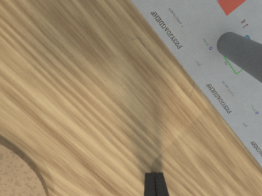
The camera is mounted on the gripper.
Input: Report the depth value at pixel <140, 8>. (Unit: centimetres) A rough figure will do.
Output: 96 centimetres
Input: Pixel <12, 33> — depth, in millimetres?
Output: 126 millimetres
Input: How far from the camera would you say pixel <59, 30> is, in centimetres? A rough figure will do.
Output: 13 centimetres
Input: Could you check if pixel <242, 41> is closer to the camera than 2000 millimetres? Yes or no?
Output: yes
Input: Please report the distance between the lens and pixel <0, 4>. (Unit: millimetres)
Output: 121 millimetres
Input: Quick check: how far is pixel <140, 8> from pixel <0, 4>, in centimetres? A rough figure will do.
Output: 89 centimetres
